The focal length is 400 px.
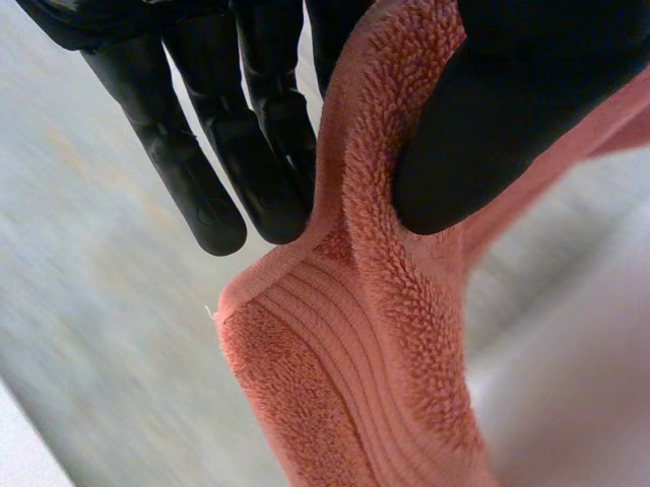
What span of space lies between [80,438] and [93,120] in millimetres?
426

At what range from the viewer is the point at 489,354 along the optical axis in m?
0.548

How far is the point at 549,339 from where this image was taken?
46.4 centimetres

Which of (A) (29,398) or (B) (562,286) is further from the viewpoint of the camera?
(B) (562,286)

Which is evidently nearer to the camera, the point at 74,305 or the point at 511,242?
the point at 74,305

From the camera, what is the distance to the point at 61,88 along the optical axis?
561mm

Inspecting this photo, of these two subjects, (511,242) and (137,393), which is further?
(511,242)

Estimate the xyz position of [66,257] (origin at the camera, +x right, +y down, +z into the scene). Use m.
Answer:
(-0.345, 0.014, 0.526)

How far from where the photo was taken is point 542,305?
564 millimetres

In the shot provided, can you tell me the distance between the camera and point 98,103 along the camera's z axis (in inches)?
22.19

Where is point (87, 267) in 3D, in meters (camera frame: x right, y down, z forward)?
(-0.317, 0.027, 0.527)

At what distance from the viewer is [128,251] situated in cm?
53.6

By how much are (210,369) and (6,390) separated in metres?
0.246

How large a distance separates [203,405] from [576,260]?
58.2cm

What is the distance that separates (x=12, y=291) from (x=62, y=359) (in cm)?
11.1

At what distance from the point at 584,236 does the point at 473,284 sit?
201 mm

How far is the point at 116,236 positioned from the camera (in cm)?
53.8

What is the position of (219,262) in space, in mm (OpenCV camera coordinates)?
(-146, 21, 548)

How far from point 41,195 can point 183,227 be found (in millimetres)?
195

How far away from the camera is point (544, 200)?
2.027ft

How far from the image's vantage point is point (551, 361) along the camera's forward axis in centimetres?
42.1
